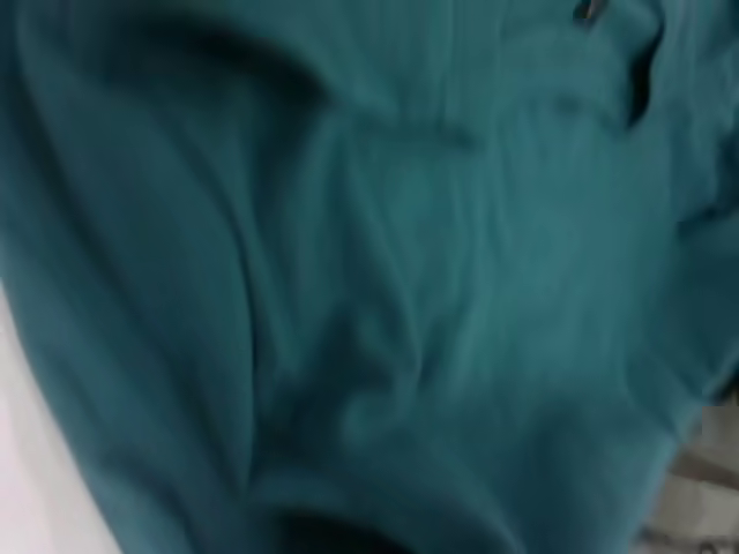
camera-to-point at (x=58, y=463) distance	0.185 metres
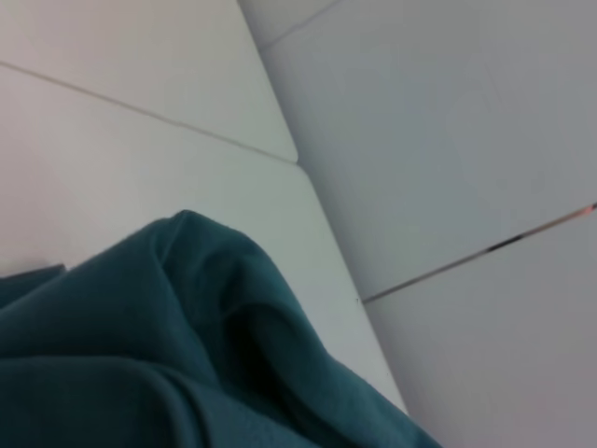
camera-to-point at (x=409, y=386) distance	0.716 metres
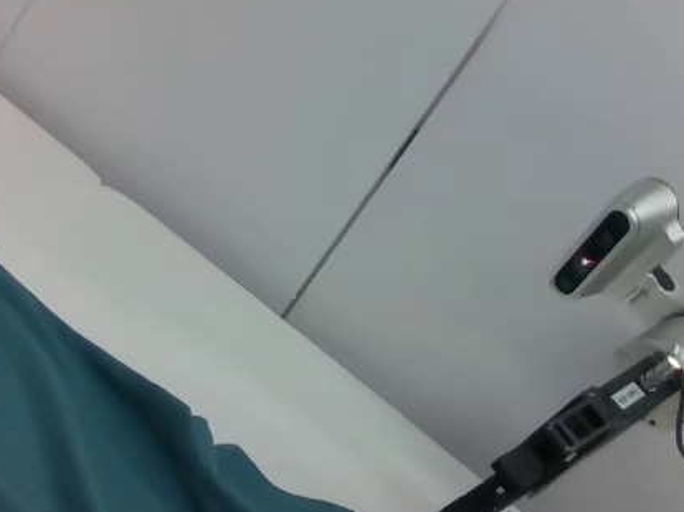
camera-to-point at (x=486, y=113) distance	0.867 metres
